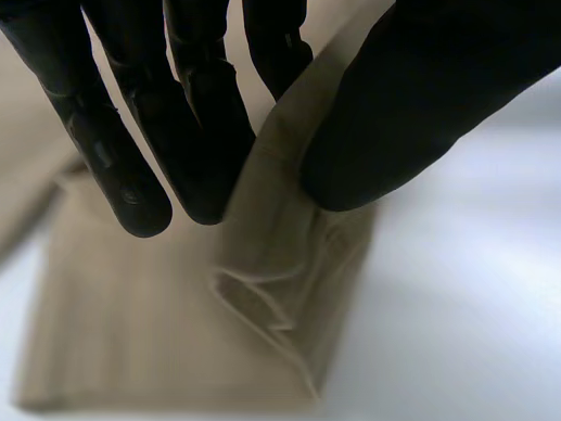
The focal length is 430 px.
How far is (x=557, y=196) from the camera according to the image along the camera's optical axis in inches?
8.49

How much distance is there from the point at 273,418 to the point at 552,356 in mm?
131

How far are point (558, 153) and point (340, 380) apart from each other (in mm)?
159

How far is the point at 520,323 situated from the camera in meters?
0.198

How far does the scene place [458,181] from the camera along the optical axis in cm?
23.2

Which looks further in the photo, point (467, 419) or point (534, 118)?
point (534, 118)

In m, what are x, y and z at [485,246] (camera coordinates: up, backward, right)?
(-0.018, -0.215, 0.101)

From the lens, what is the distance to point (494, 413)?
0.610 ft

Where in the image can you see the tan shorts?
[268, 279]

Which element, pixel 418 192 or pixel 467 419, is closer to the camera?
pixel 467 419

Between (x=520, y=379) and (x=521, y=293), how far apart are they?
0.039 meters

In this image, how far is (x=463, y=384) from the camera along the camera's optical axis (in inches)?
7.61

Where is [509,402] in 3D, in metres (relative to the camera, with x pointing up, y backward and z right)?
(-0.084, -0.186, 0.100)

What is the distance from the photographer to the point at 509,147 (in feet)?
0.763

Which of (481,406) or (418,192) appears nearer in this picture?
(481,406)

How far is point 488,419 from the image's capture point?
18.5cm

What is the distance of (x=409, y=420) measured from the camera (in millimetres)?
193

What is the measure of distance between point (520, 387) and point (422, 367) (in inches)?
1.59
